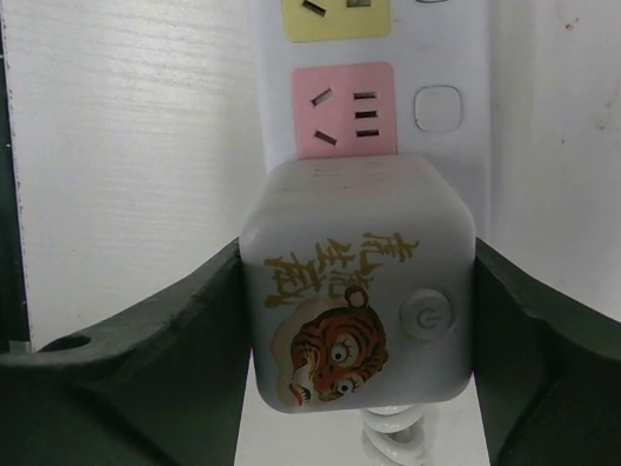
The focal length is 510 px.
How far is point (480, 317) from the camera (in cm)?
12.4
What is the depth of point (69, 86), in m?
0.194
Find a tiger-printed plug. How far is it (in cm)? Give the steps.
Pixel: (358, 231)
Edge pixels: (247, 290), (470, 274)
Size in pixels = √((470 - 247)² + (290 - 274)²) = 224 px
Actual size ≈ 5.4 cm
Depth = focal length × actual size / size in pixels = 510 × 5.4 / 224 = 12.3 cm
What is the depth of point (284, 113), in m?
0.171
